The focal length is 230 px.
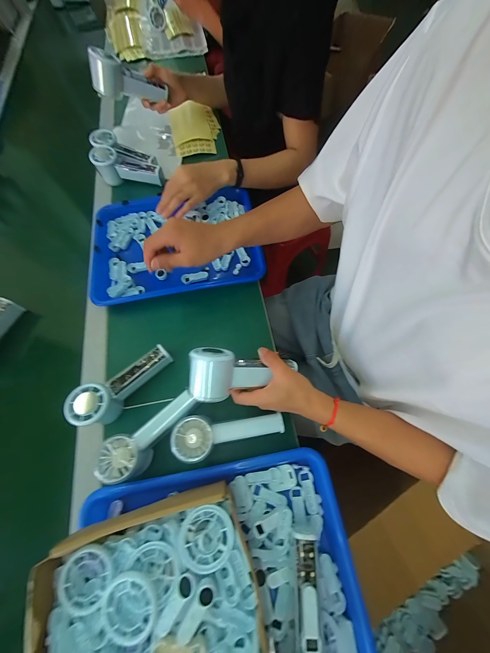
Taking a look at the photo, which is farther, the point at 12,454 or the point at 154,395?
the point at 12,454

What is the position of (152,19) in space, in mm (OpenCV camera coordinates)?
(-311, -1038, 759)

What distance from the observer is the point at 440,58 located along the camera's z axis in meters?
0.169

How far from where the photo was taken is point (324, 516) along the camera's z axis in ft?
1.000

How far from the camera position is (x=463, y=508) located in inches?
8.60

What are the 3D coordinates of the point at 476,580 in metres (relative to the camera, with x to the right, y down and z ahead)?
(0.540, 0.595, 0.526)

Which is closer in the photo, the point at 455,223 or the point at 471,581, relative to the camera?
the point at 455,223

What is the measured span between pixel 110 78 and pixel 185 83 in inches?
6.96

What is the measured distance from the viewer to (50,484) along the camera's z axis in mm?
468

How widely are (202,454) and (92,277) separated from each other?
37.1cm

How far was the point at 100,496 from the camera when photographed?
30.4cm

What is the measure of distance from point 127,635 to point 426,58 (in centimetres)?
57.7

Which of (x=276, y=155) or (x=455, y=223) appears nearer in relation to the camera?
(x=455, y=223)

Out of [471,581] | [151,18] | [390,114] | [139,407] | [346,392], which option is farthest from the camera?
[151,18]

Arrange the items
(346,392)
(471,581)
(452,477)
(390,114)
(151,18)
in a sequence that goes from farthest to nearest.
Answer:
(151,18)
(471,581)
(346,392)
(452,477)
(390,114)

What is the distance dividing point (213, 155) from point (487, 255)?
62.5 centimetres

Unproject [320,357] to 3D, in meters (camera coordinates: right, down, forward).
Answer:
(0.151, 0.062, 0.450)

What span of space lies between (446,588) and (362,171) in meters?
0.936

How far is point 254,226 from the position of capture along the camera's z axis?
0.334m

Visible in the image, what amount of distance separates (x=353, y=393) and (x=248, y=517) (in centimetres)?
27.0

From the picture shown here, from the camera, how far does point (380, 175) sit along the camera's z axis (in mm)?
245

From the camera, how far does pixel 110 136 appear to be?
51.6 cm

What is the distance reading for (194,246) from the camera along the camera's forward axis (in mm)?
296
